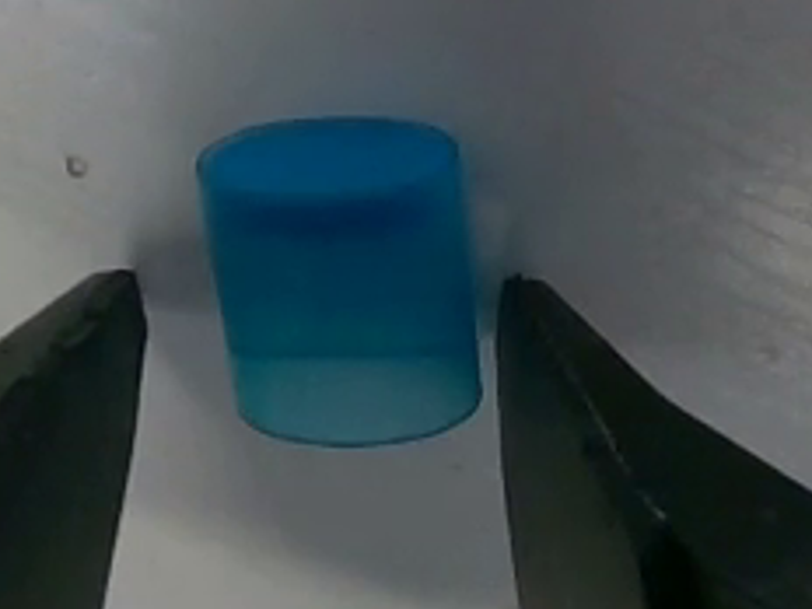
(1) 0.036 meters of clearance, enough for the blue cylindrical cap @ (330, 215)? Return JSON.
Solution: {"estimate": true}
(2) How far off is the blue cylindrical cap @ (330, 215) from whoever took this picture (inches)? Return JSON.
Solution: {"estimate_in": 5}
